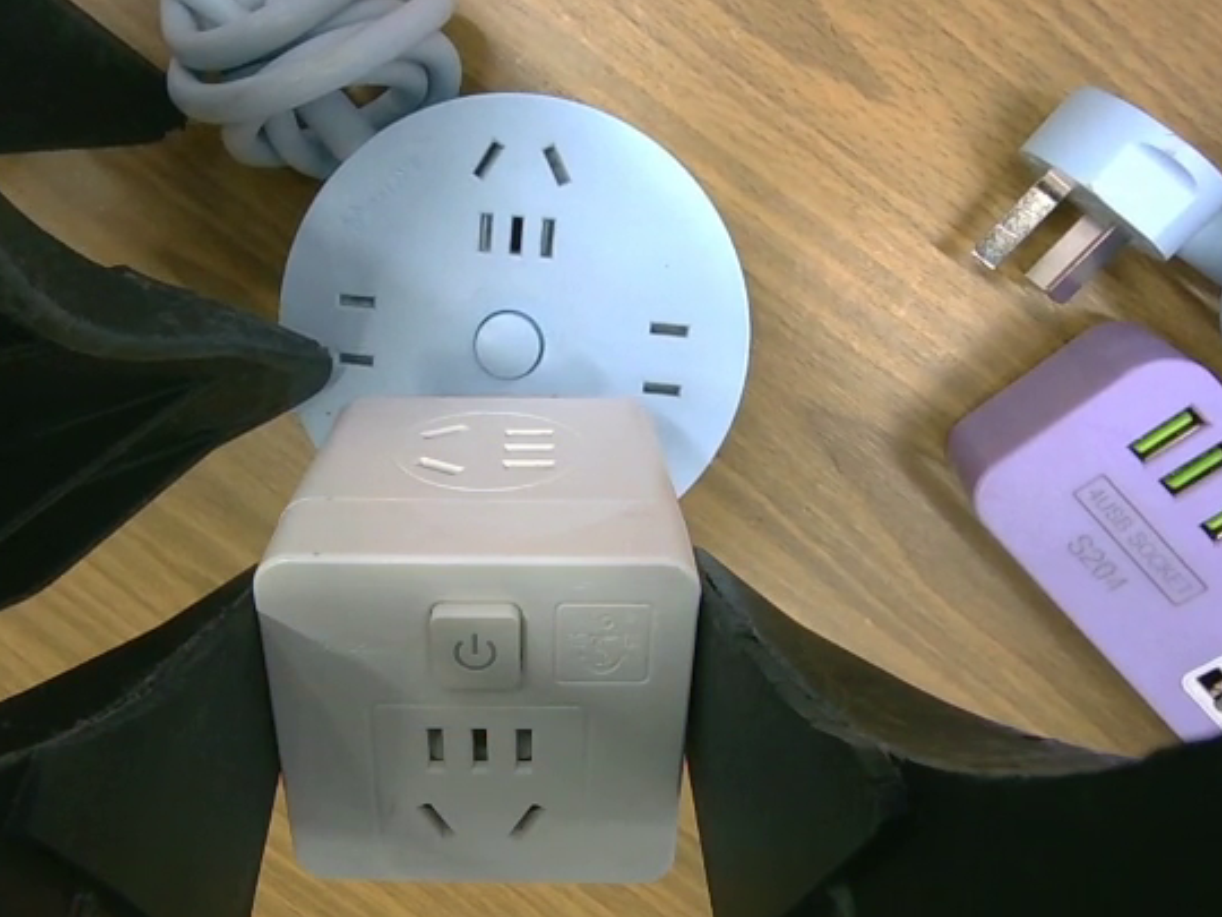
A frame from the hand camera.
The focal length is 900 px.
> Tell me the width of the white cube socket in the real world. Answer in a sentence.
The white cube socket measures 5.7cm across.
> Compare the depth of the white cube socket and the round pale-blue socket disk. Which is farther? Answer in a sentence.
In this photo, of the white cube socket and the round pale-blue socket disk, the more distant one is the round pale-blue socket disk.
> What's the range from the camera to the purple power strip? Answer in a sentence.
The purple power strip sits 17.6cm from the camera.
